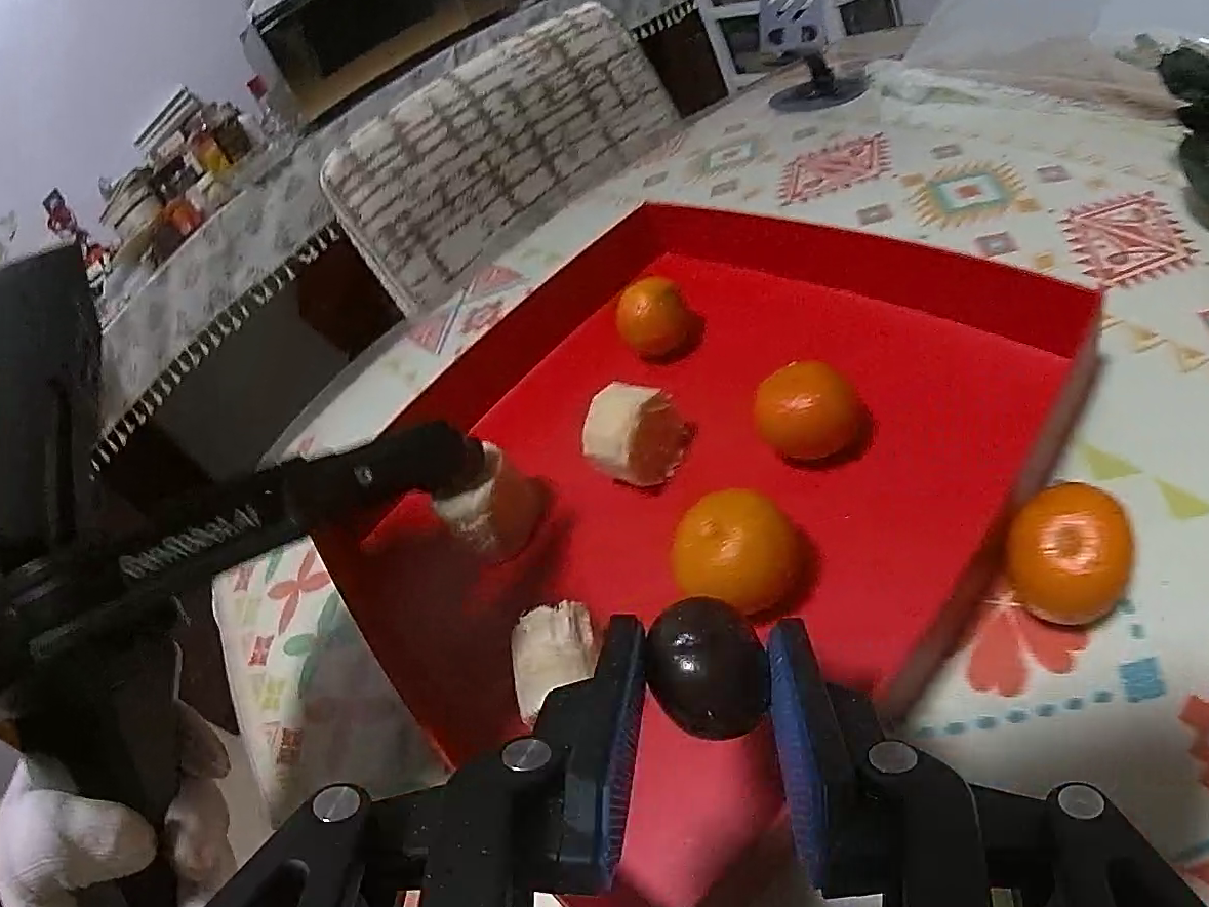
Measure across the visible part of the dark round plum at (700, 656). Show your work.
Real size ~ 2.9 cm
Endpoints: (676, 601), (737, 738)
Apparent size = sqrt((737 - 676)**2 + (738 - 601)**2) = 150 px
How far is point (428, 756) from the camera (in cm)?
18.6
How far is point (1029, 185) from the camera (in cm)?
28.4
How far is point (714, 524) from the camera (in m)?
0.169
